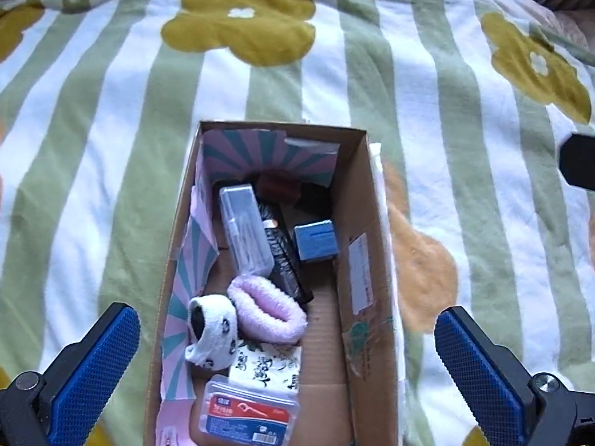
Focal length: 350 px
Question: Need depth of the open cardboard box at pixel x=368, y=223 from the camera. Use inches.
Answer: 10.6

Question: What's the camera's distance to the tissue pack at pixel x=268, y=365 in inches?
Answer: 10.5

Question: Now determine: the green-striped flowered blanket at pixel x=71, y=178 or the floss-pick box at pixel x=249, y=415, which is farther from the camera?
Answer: green-striped flowered blanket

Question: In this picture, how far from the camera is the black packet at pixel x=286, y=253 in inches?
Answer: 12.6

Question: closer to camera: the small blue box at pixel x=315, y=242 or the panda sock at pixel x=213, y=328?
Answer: panda sock

